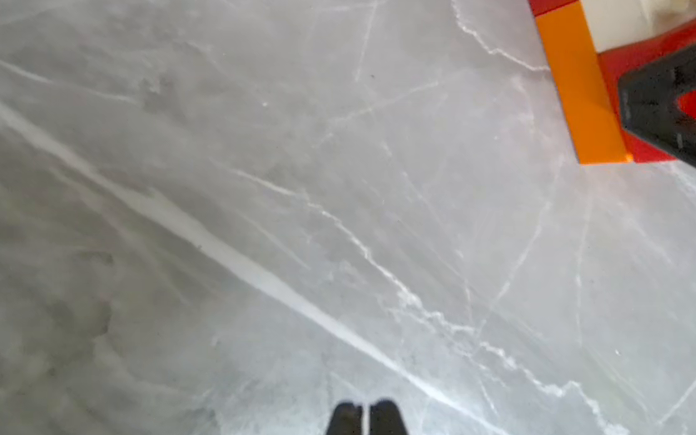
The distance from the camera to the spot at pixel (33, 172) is twelve centimetres.
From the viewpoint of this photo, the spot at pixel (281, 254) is fourteen centimetres away.
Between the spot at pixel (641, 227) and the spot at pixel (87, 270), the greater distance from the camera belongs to the spot at pixel (641, 227).
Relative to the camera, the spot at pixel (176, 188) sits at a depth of thirteen centimetres.
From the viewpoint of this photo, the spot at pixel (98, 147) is twelve centimetres away.
